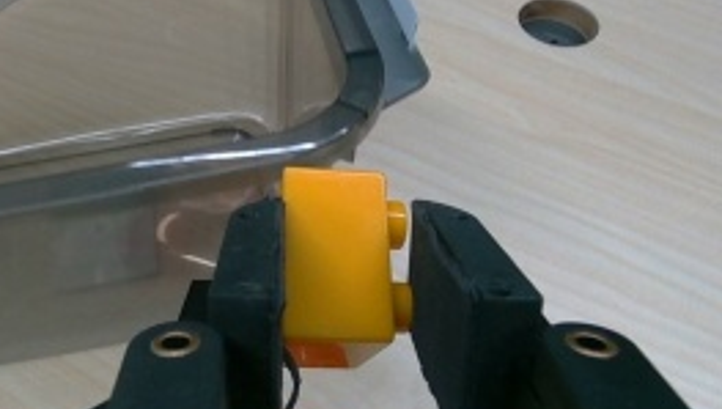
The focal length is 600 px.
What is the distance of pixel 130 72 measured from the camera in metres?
0.30

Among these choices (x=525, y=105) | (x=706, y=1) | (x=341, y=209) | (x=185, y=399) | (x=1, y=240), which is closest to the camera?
(x=185, y=399)

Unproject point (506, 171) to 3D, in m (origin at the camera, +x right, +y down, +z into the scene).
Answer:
(0.075, -0.017, 0.323)

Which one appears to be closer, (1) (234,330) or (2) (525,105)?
(1) (234,330)

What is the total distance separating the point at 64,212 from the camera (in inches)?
5.65

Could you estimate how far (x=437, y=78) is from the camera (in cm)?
36.2

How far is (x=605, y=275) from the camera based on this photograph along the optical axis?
290 mm

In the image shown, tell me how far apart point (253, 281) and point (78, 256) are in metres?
0.12

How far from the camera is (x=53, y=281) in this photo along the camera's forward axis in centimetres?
18.5

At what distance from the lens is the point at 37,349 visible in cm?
23.5

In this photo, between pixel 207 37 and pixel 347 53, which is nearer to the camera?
pixel 347 53

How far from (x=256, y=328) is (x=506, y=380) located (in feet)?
0.11

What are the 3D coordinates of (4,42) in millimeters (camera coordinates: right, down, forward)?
(-170, -78, 268)

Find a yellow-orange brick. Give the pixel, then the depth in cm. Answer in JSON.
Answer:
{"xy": [339, 273], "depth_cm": 10.2}

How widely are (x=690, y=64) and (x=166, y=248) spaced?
0.34m

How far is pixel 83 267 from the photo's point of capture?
18.3cm

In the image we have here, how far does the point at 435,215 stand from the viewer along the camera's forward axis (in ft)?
0.32

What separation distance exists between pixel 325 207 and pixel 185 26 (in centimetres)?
21.3
